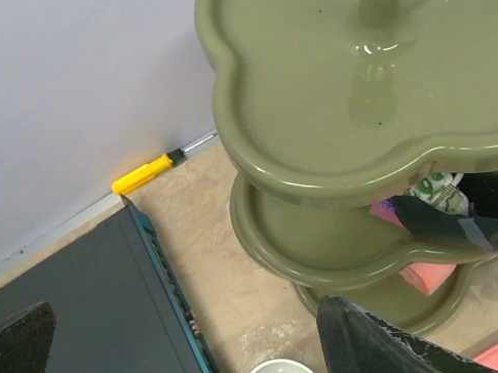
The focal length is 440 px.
the top tier ahead of fingertips along the gripper's axis (mm): 112
L/R of the top tier w.r.t. gripper: right
